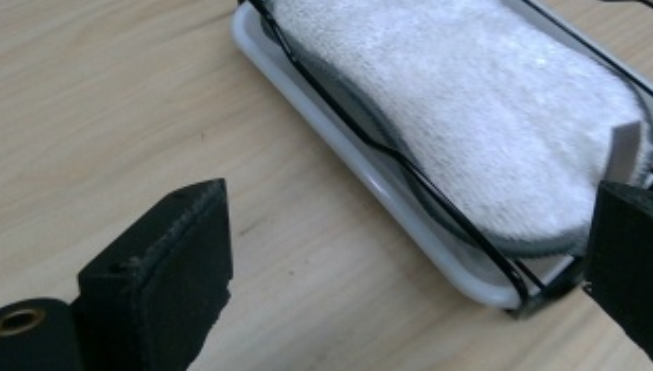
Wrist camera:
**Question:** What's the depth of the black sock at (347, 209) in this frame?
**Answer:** I don't see a black sock.

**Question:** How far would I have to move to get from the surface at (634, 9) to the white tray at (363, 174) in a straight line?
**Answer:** It's about 21.9 cm.

